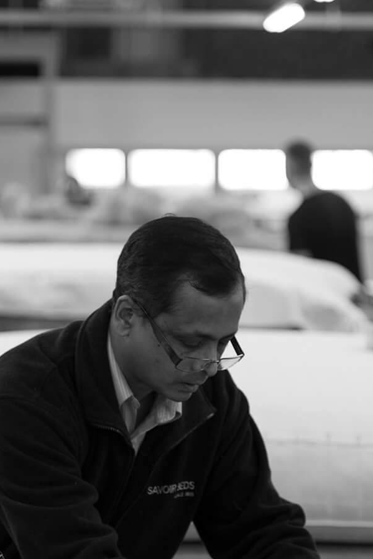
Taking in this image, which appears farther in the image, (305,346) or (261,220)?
(261,220)

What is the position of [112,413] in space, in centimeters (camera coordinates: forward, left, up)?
(163, 9, -16)

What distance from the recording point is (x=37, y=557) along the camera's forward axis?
1537mm

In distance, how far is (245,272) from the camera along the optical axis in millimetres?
3488

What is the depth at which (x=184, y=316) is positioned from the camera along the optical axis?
1545 millimetres

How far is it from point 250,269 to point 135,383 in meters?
1.90

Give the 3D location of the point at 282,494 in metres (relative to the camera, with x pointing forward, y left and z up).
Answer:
(2.16, -0.16, -0.35)

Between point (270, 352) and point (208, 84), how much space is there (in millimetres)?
11739

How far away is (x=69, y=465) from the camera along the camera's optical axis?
1.58 m

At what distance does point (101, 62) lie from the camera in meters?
14.1

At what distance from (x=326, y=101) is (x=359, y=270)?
840 cm

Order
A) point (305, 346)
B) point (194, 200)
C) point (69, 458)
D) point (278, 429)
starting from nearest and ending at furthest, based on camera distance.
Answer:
point (69, 458)
point (278, 429)
point (305, 346)
point (194, 200)

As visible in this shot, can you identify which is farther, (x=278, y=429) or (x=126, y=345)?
(x=278, y=429)

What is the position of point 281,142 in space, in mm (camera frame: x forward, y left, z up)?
(14080, -988, 1429)

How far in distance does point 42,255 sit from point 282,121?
10603mm

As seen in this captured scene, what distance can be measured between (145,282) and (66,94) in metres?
12.6

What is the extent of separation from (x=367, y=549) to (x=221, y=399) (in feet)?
1.92

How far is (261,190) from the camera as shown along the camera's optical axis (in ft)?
46.5

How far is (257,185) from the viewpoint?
14151 millimetres

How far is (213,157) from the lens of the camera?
1407cm

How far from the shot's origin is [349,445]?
2.18 metres

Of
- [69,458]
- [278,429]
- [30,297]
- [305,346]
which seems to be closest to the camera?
[69,458]

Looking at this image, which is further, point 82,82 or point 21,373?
point 82,82
